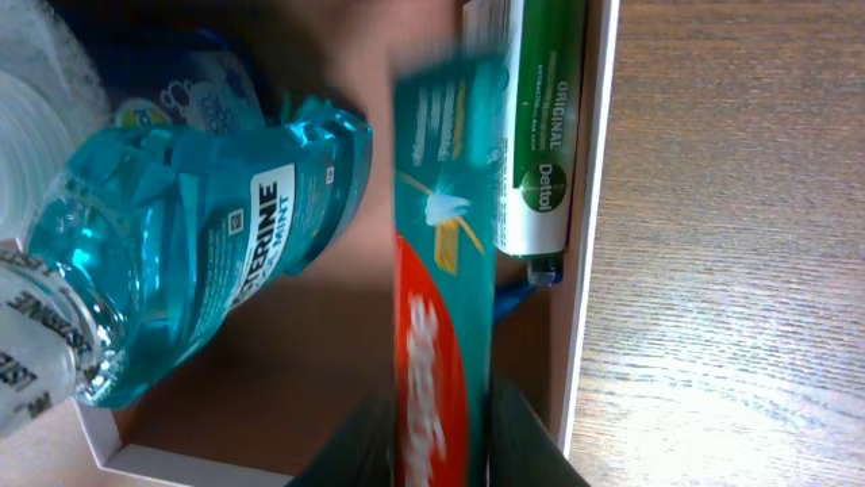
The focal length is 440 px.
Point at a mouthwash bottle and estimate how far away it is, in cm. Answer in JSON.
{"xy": [191, 211], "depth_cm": 10.3}
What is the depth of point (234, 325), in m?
0.262
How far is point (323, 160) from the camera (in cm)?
16.5
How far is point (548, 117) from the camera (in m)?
0.139
